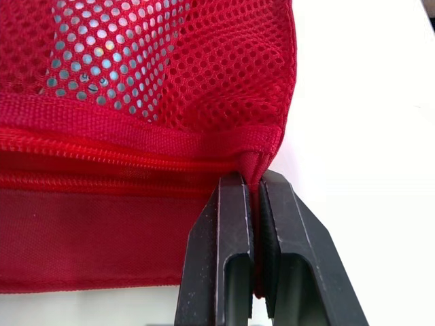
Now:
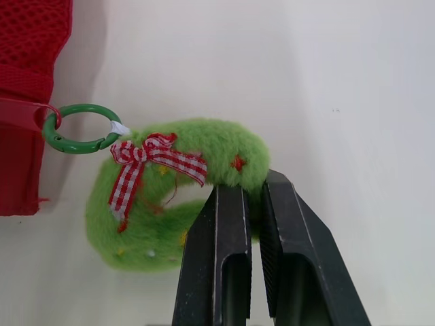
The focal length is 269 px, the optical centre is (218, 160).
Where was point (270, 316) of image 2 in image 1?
on the gripper
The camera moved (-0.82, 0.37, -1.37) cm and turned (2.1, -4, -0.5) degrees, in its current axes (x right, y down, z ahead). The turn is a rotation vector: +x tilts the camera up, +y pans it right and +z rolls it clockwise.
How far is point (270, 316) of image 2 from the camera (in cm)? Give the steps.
In image 1: it moves with the camera, so can't triangulate
Depth ≈ 7.0 cm
